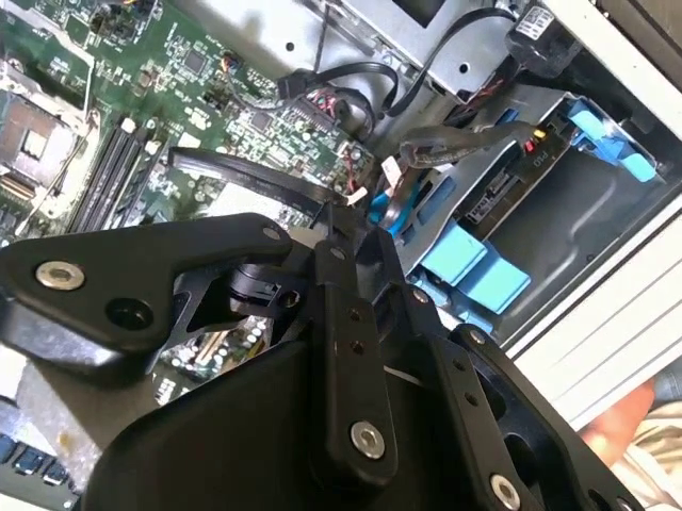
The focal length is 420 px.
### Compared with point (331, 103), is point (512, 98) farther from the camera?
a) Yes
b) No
b

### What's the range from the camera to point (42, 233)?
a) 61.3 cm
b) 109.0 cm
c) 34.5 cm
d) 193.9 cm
c

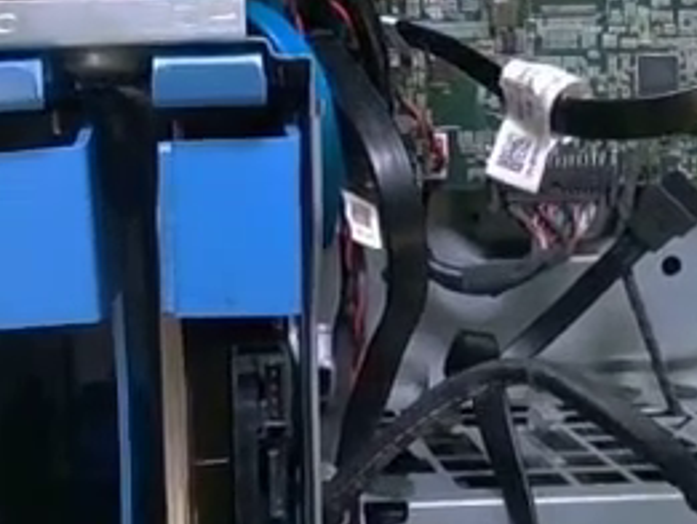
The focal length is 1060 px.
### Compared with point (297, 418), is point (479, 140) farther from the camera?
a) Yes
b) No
a

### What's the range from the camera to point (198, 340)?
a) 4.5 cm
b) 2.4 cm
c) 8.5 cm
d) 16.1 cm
d

